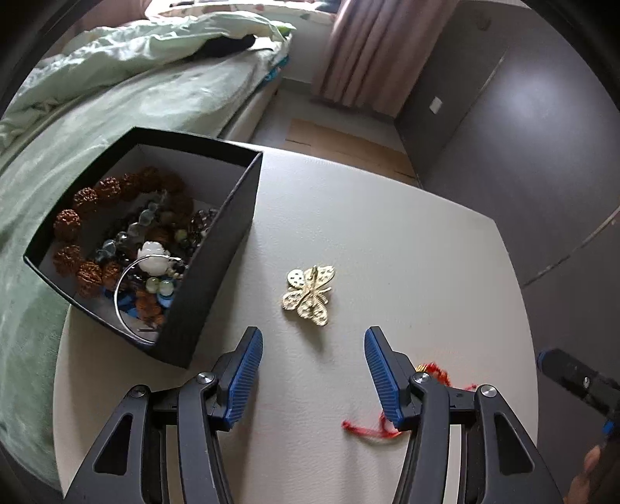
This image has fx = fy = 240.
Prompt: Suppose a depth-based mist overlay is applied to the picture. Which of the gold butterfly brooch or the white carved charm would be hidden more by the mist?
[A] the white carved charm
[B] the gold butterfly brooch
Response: B

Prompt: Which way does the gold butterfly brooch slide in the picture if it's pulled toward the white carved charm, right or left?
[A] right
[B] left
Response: B

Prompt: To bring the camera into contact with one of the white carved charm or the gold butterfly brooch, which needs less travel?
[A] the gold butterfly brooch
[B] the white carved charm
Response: B

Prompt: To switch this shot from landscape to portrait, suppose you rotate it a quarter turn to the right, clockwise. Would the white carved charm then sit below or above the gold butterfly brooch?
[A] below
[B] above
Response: B

